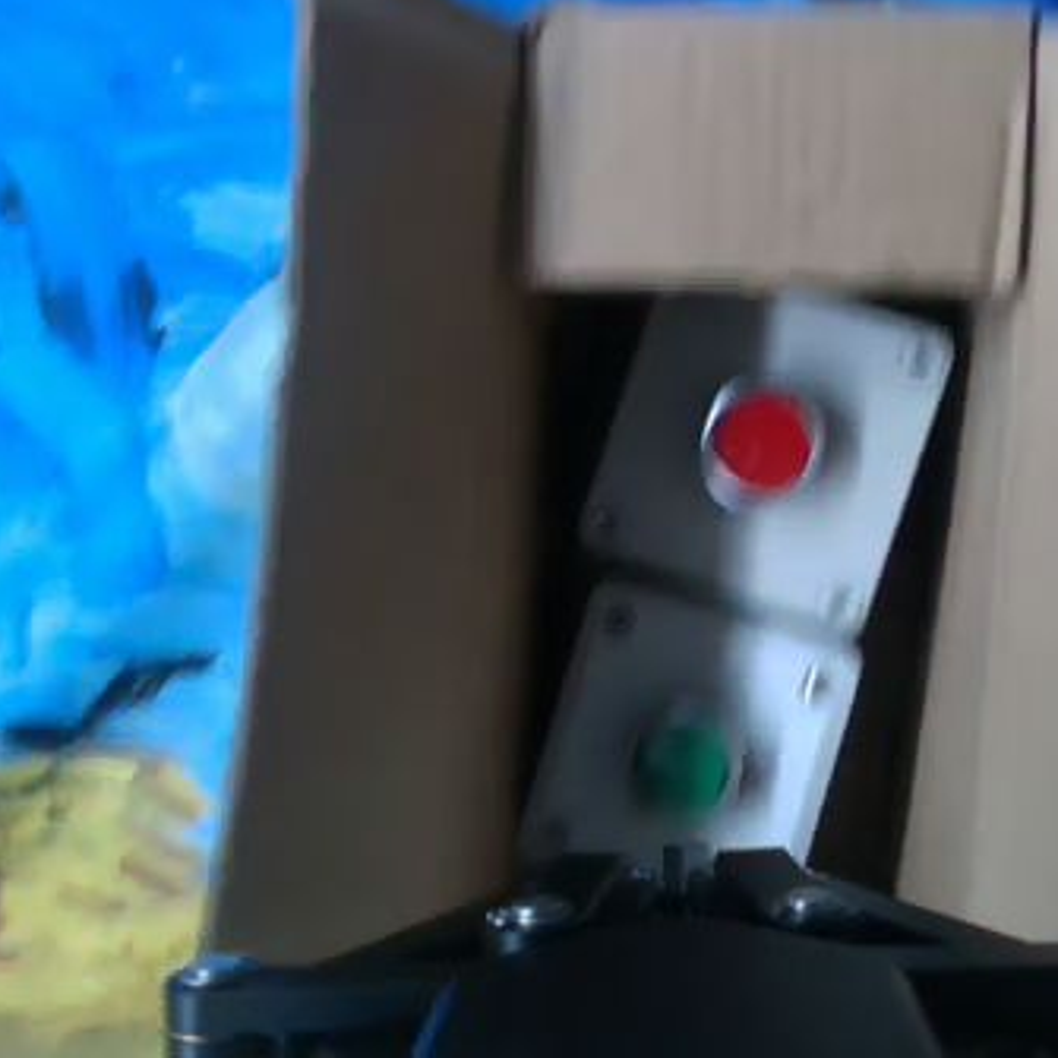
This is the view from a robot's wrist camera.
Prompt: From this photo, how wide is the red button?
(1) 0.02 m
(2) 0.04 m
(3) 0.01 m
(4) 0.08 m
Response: (1)

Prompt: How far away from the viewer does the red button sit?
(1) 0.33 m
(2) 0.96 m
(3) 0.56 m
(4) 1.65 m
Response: (1)

